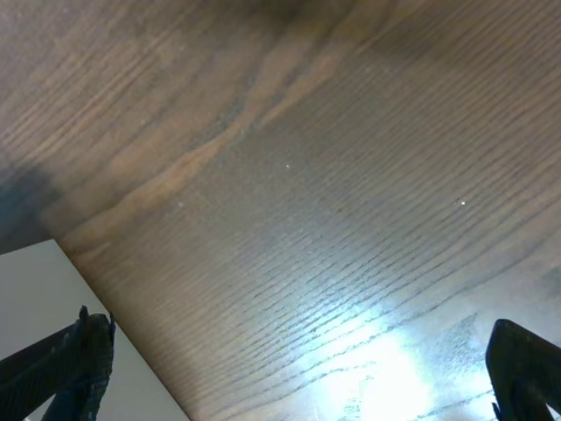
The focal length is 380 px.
What's the distance from my viewpoint to the surface at x=437, y=318 in inches?

Around 9.7 inches

What's the distance from my viewpoint to the surface at x=429, y=201 in inches?

Around 9.3 inches

What's the distance from my viewpoint to the surface at x=445, y=252 in inches?

Around 9.4 inches

What's the distance from my viewpoint to the surface at x=16, y=73 in inches?

Around 10.9 inches

What's the distance from my viewpoint to the surface at x=422, y=220 in inches?

Around 9.4 inches

